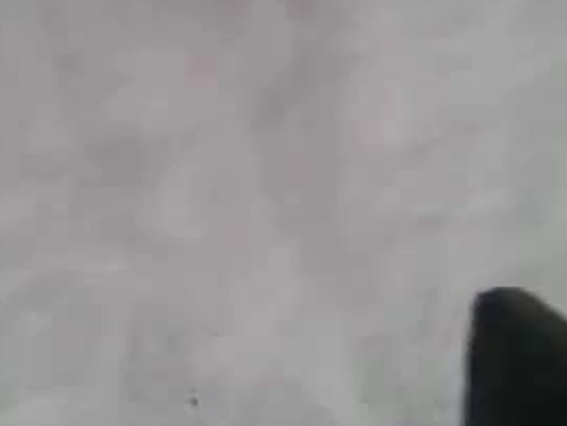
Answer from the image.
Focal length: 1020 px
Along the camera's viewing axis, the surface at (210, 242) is 16.8cm out.
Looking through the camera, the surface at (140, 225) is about 16.3cm away.
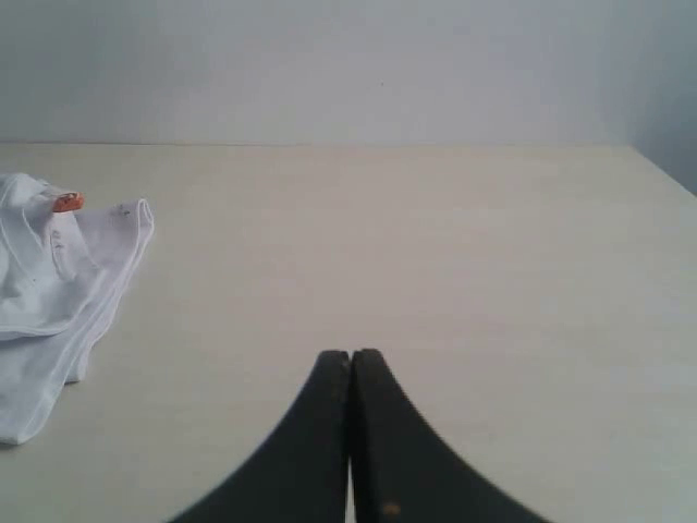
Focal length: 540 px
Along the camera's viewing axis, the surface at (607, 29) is 61.9cm out.
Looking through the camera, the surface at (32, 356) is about 35.3cm away.
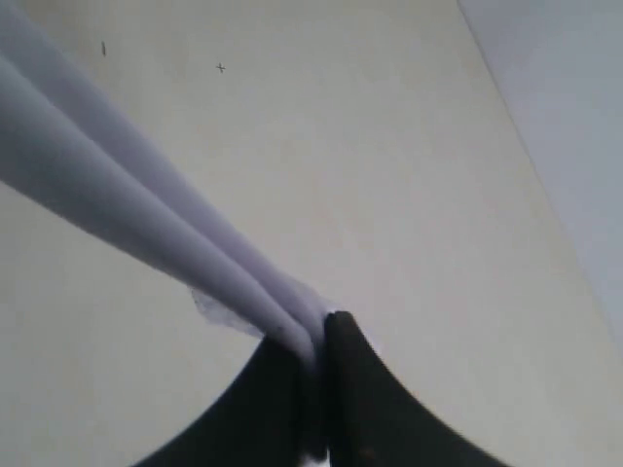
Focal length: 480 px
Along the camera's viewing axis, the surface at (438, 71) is 62.1cm out.
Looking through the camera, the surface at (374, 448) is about 6.4cm away.
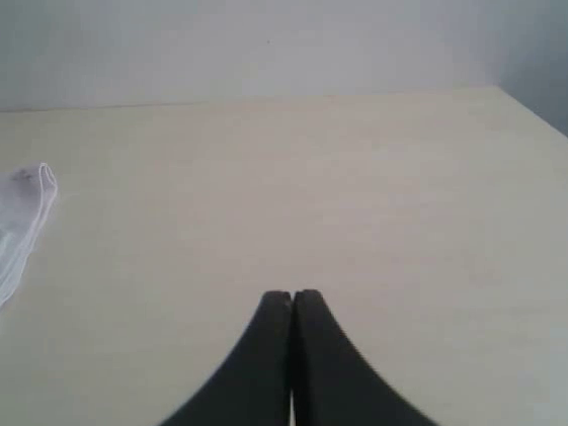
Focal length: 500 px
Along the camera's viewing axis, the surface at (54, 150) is 56.5cm out.
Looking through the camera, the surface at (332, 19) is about 62.8cm away.
